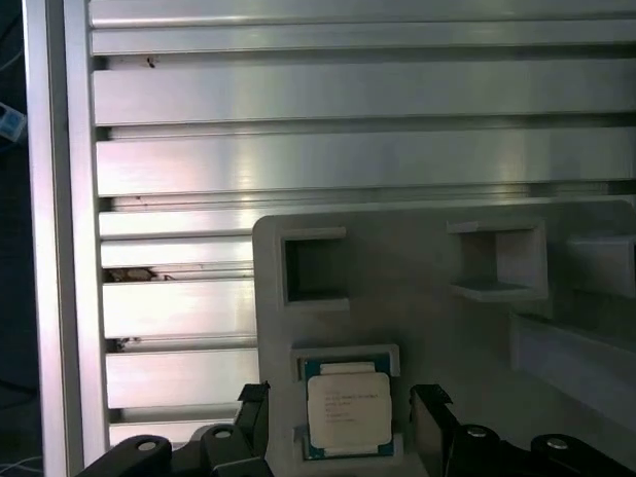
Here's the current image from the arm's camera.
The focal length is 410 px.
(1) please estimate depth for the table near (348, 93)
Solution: 9.1 inches.
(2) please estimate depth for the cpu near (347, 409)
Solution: 8.2 inches.
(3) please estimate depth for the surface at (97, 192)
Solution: 9.0 inches.
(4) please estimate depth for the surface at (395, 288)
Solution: 8.8 inches.
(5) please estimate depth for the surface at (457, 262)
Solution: 8.9 inches.
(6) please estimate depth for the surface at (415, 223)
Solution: 8.8 inches.
